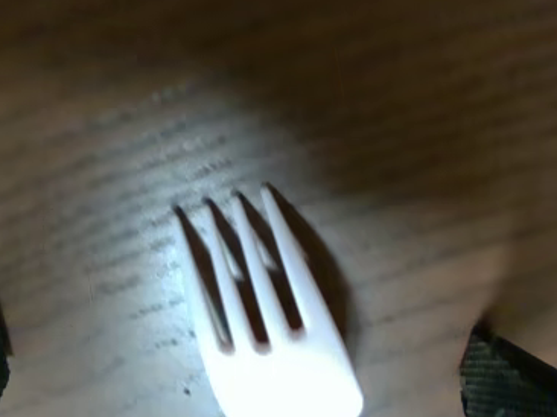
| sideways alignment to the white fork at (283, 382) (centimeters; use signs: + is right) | +1 |
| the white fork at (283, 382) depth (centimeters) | 9 |
